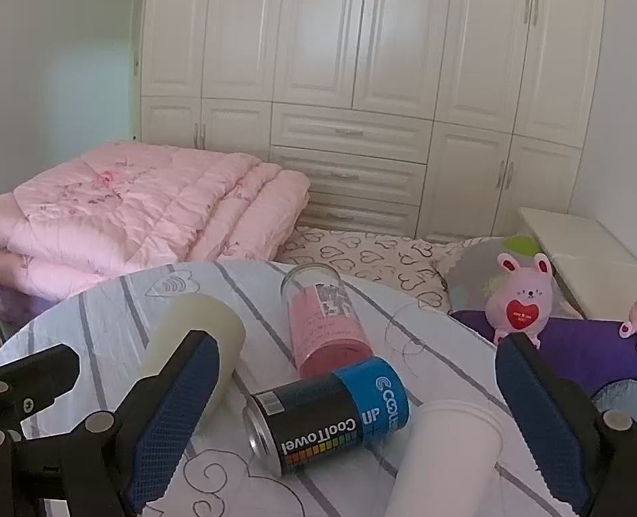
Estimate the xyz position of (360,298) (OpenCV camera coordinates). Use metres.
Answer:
(0.049, 0.048, 0.490)

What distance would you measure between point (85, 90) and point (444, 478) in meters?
3.50

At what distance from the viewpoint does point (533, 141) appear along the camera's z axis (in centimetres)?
174.6

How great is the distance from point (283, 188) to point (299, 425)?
1290 millimetres

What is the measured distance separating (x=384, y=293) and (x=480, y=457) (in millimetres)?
286

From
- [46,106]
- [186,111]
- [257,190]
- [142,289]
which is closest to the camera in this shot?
[142,289]

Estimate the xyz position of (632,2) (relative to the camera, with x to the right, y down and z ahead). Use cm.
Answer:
(130.6, -106.6, 111.7)

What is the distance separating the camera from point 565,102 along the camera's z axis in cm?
162.8

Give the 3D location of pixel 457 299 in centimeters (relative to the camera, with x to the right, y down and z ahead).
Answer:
(40.4, 12.5, 116.8)

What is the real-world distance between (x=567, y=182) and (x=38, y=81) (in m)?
3.39

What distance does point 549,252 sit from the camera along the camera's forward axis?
1.23m

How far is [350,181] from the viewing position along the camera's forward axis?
2.01 metres

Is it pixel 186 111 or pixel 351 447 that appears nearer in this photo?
pixel 351 447

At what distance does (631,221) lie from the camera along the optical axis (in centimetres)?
124.3

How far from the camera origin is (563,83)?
159.3 cm

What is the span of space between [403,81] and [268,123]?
0.69 metres

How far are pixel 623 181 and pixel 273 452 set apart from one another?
1.69 meters

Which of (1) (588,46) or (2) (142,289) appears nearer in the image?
(2) (142,289)

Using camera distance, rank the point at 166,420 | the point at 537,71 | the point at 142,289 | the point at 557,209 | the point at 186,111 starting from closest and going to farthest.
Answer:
the point at 166,420 → the point at 142,289 → the point at 537,71 → the point at 557,209 → the point at 186,111

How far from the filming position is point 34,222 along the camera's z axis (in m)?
0.91

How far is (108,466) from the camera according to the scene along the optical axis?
0.220 ft

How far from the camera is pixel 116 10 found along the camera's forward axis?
2.78m

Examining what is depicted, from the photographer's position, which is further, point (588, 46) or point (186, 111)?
point (186, 111)
